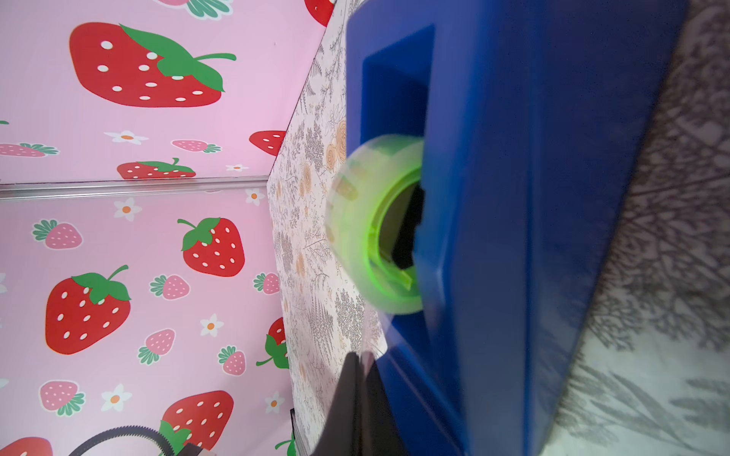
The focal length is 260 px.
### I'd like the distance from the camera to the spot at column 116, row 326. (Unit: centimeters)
approx. 68.9cm

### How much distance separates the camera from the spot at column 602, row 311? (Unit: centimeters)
approx. 8.3cm

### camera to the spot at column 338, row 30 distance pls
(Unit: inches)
approx. 9.4in

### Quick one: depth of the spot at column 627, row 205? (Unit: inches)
approx. 3.0in

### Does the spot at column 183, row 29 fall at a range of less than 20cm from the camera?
no

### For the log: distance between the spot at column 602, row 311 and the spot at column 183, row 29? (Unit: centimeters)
approx. 41.9cm

